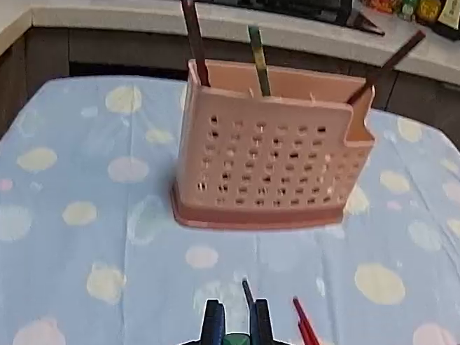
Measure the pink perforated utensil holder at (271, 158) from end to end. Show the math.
Actual size ≈ 15.7 cm
Edges: (266, 228), (283, 68)
Size in pixels = √((283 − 266)² + (228 − 68)²) = 161 px
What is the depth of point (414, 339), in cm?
35.2
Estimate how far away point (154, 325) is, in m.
0.32
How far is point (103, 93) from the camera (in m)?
0.57
